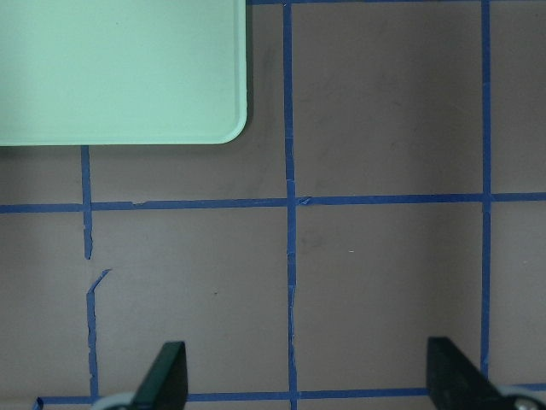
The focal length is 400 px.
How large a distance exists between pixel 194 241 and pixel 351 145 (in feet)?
0.73

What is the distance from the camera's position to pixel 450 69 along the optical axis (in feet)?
1.55

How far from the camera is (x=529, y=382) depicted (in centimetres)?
50.4

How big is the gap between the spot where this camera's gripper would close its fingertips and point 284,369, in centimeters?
36.9

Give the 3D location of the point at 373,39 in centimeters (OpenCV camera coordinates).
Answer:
(11.7, -19.7, 46.8)

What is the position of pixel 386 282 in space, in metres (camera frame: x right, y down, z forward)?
(0.139, 0.094, 0.491)

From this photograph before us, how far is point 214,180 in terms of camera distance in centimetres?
47.8

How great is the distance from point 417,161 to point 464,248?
12.3 cm

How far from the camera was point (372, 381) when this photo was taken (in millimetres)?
501

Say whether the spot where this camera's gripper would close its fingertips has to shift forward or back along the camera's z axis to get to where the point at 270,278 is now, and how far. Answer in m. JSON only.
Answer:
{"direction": "forward", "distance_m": 0.328}

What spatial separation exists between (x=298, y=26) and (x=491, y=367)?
0.49 meters

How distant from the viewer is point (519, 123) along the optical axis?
47.8cm

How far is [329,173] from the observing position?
48.0 centimetres

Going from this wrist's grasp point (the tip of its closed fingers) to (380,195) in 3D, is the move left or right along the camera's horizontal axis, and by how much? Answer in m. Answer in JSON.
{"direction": "right", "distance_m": 0.117}

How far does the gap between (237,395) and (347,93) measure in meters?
0.40

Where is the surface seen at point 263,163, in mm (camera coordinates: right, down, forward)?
(-13, -52, 477)

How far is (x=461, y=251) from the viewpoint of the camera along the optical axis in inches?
19.28

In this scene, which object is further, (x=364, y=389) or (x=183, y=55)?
(x=364, y=389)

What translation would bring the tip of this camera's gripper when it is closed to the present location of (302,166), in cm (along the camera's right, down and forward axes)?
(2.2, -10.5, 31.8)

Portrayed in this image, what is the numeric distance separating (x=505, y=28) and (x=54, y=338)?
2.183 ft

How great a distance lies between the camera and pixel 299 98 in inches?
18.58

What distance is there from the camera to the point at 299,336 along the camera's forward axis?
495 millimetres

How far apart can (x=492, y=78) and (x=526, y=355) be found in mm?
350

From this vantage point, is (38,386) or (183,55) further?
(38,386)

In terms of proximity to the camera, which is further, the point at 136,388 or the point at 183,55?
the point at 136,388
